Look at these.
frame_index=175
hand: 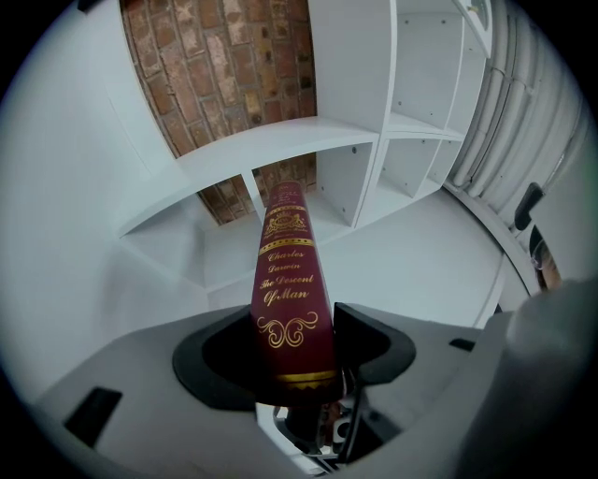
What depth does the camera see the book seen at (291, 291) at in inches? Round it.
3
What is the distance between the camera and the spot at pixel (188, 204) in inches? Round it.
17
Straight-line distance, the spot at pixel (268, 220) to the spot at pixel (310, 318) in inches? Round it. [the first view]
3
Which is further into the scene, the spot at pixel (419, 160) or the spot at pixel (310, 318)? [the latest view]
spot at pixel (419, 160)
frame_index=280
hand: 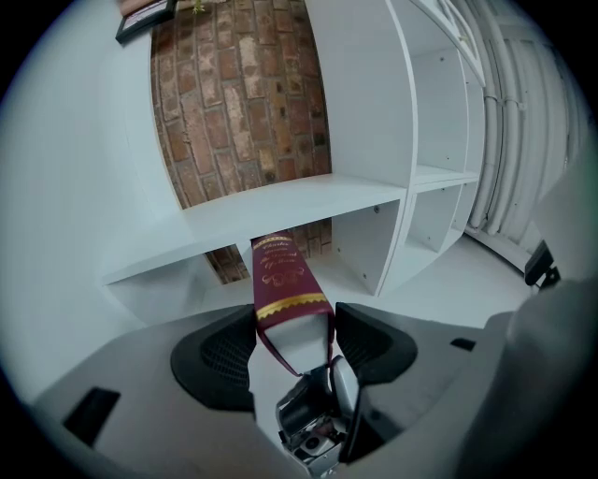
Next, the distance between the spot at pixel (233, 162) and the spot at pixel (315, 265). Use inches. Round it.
14
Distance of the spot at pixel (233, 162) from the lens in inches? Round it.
12
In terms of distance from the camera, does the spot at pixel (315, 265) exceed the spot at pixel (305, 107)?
Yes
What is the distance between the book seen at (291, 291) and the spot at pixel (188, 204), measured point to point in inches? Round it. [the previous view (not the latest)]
22
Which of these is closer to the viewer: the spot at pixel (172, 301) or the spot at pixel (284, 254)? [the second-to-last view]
spot at pixel (284, 254)
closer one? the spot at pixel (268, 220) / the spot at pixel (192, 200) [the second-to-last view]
spot at pixel (268, 220)
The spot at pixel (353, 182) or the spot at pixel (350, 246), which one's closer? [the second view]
spot at pixel (353, 182)
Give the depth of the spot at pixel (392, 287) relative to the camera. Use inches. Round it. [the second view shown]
12
